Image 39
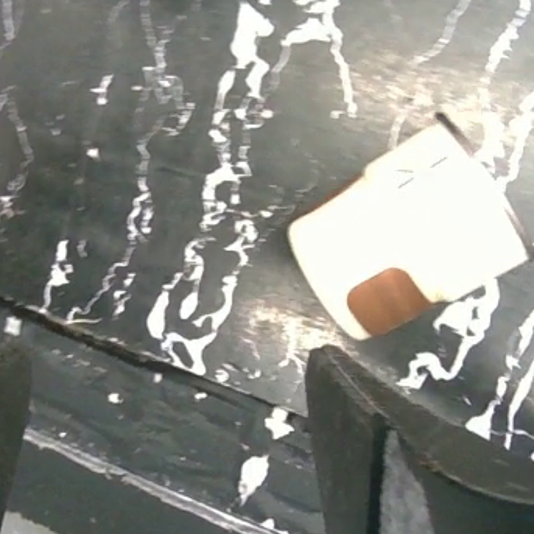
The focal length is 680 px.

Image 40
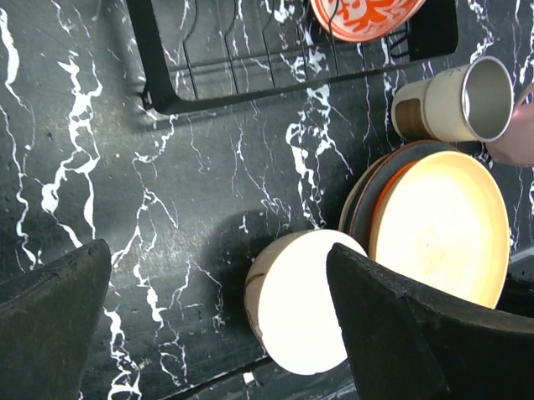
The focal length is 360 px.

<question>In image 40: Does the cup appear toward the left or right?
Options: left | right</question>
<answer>right</answer>
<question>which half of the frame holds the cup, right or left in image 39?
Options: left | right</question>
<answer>right</answer>
